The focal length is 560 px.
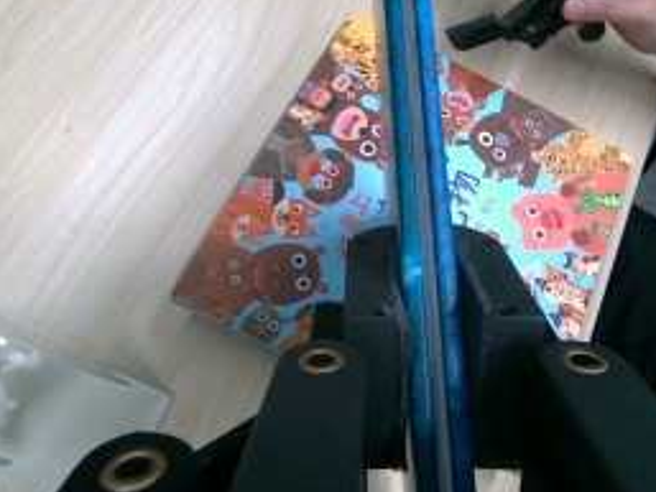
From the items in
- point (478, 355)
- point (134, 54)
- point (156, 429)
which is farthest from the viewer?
point (134, 54)

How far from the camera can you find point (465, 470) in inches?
3.01

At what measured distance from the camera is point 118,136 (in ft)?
1.37

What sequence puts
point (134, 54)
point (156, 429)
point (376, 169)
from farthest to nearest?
point (134, 54)
point (376, 169)
point (156, 429)

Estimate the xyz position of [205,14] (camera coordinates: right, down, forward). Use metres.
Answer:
(-0.099, -0.190, 0.457)

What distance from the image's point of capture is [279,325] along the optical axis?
35.6 cm

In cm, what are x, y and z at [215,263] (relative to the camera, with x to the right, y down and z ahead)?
(-7.1, 1.1, 36.4)

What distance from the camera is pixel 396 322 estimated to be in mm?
79

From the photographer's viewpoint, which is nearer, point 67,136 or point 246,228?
point 246,228

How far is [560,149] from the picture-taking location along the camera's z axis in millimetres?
421

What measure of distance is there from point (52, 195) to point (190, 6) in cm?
18.8

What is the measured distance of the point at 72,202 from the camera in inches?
15.72

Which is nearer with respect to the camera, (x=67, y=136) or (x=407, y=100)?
(x=407, y=100)

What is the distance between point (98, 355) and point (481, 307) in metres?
0.34

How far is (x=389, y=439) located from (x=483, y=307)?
2.4cm

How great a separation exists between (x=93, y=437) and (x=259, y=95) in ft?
0.88

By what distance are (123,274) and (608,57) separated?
0.45 meters

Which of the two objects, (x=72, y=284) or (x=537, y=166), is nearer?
(x=72, y=284)

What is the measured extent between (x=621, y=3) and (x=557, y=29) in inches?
1.78

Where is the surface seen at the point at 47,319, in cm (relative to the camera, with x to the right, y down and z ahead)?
(-18.2, 4.8, 37.5)

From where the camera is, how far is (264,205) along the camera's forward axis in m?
0.38

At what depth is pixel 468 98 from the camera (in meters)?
0.43

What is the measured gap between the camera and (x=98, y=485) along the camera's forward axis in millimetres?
57
